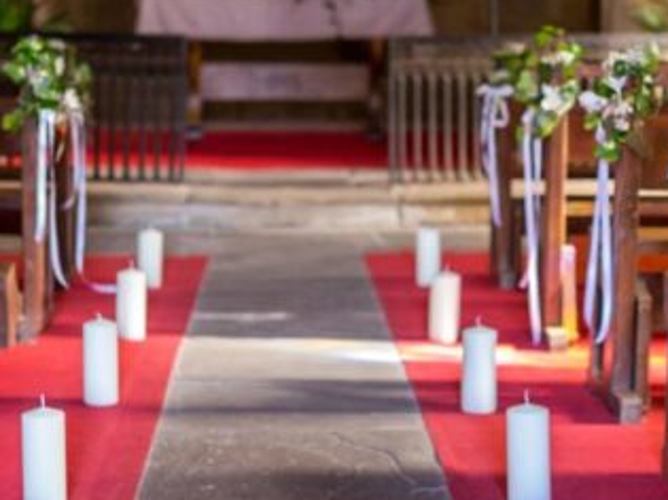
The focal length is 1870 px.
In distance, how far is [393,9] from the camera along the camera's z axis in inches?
509

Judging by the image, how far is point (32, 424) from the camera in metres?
4.25

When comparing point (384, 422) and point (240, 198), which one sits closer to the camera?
point (384, 422)

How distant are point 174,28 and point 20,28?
2.99 metres

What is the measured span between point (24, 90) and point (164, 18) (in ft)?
19.7

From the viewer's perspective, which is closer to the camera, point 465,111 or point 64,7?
point 465,111

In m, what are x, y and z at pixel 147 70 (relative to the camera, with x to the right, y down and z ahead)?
(-0.99, -0.95, 9.91)

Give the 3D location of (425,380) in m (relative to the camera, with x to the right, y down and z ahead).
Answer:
(0.29, 0.41, 5.90)

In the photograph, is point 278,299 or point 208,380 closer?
point 208,380

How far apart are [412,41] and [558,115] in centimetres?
358

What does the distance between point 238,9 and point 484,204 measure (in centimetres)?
369

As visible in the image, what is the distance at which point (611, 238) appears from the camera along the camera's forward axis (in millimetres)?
5924

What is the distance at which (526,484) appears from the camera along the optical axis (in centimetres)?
441

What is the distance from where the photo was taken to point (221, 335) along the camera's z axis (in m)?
6.64

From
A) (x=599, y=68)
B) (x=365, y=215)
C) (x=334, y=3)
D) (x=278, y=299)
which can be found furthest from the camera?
(x=334, y=3)

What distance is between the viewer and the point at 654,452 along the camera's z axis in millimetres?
5046

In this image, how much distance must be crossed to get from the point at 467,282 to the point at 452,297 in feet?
4.83

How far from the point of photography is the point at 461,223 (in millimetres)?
9559

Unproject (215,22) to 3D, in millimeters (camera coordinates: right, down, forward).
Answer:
(-810, -1555, 12725)

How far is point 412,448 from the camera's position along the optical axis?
5035mm

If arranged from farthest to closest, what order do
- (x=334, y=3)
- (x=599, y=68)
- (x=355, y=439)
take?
1. (x=334, y=3)
2. (x=599, y=68)
3. (x=355, y=439)

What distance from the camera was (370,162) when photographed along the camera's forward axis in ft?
36.5

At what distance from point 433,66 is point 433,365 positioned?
406 cm
